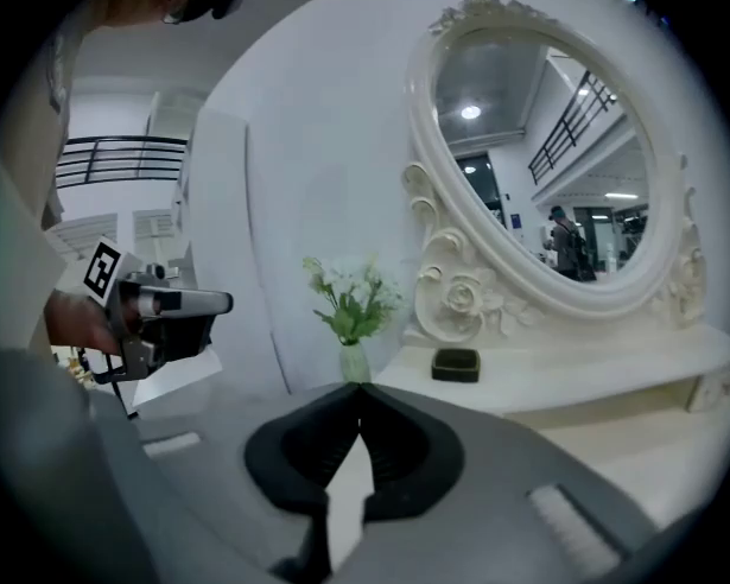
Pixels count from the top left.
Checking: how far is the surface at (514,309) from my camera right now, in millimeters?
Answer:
244 millimeters
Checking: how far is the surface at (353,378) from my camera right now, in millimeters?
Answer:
316 millimeters
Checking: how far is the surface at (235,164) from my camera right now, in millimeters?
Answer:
604 millimeters
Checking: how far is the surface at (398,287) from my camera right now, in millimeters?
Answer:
262 millimeters
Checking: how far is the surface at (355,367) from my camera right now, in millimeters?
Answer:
315 millimeters
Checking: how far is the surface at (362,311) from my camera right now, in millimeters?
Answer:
304 millimeters
